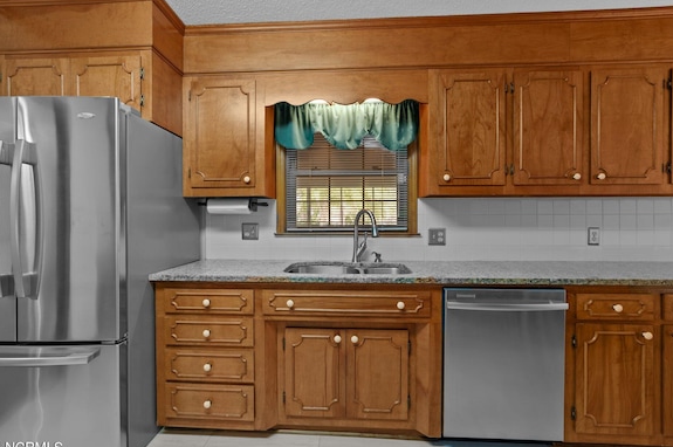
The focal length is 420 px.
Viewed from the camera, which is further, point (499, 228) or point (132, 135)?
point (499, 228)

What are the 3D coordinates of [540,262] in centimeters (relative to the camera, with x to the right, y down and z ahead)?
(136, 26, 280)

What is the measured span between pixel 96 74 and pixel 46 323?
135 cm

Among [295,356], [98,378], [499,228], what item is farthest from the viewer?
[499,228]

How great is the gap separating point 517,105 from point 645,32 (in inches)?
33.0

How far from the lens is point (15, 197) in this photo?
1.76 metres

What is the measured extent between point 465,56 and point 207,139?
1.66 metres

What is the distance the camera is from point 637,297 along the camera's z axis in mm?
2129

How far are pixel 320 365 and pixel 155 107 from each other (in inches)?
66.7

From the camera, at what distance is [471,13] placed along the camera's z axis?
2487 millimetres

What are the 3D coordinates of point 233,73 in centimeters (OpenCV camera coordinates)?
(-65, -95, 261)

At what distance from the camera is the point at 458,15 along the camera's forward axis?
8.22 ft

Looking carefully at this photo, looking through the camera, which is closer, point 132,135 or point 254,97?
point 132,135

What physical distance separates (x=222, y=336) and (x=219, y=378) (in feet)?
0.76

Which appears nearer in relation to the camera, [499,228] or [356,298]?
[356,298]

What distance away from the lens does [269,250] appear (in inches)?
117

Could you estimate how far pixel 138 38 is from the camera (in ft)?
7.44

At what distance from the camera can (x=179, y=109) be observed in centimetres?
261

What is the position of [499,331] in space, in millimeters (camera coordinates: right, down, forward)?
(834, 555, 2150)

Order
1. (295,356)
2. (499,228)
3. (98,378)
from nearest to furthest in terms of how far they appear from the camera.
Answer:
(98,378) < (295,356) < (499,228)

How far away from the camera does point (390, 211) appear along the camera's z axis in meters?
2.95

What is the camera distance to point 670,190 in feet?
8.02

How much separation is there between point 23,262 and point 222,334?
38.5 inches
